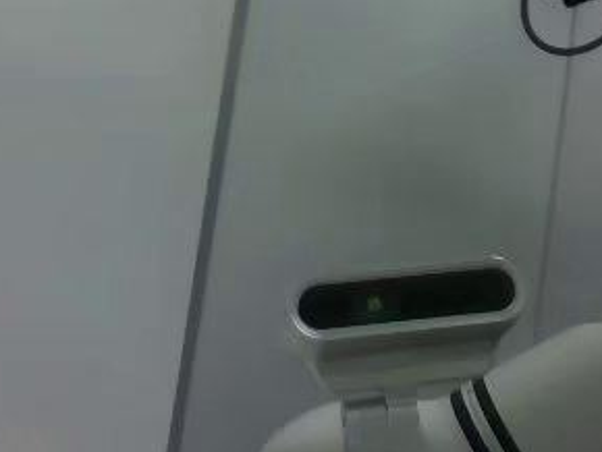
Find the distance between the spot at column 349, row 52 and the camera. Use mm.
Approximately 1438 mm.
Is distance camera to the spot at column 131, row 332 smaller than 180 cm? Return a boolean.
True
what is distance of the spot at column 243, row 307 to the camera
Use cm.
Approximately 142.0 cm.
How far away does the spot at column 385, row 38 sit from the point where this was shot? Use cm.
Approximately 144.3 cm.
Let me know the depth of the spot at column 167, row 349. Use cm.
Approximately 88.3 cm.
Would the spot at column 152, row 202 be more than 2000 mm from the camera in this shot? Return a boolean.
False
